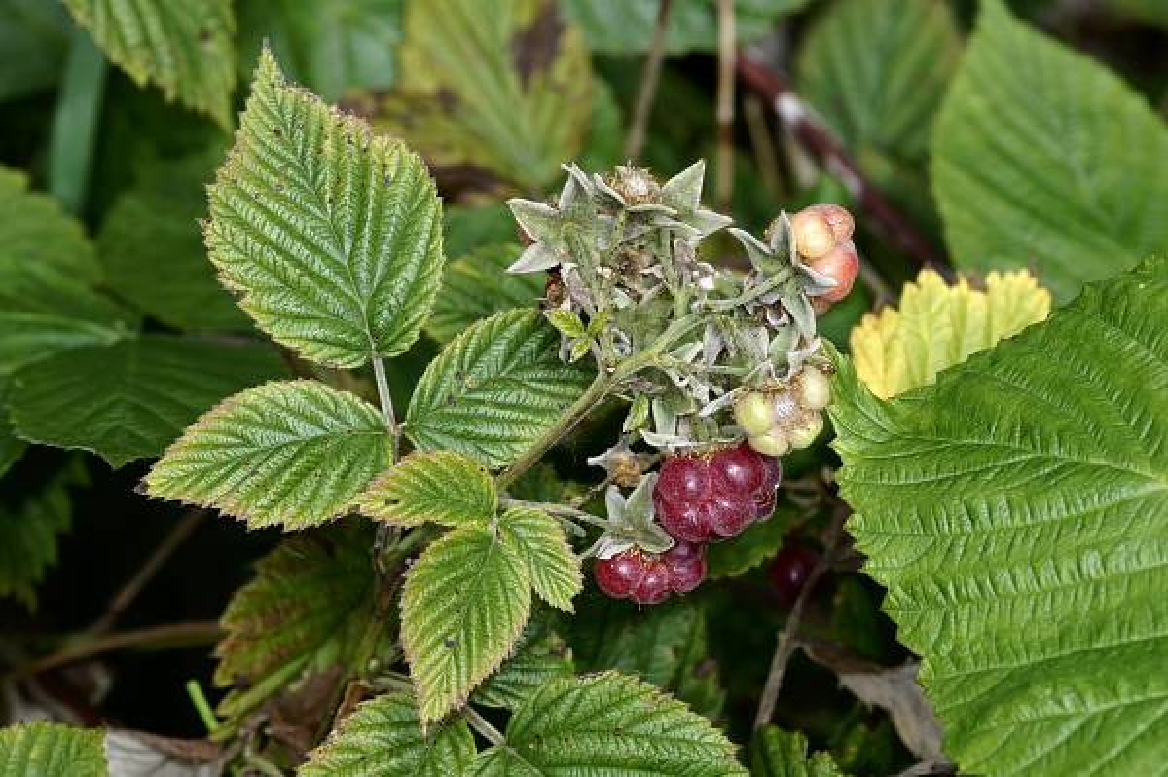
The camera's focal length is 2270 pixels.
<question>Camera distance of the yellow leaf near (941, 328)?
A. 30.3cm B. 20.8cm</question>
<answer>A</answer>
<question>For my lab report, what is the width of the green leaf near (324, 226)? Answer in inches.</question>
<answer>1.1in</answer>
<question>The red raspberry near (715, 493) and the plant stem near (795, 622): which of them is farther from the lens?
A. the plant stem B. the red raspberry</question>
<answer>A</answer>
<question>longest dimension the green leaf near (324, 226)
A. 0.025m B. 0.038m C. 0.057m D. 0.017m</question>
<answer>B</answer>
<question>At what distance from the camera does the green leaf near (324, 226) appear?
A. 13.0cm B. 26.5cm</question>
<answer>B</answer>
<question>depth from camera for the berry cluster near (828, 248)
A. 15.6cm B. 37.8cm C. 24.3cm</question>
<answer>C</answer>
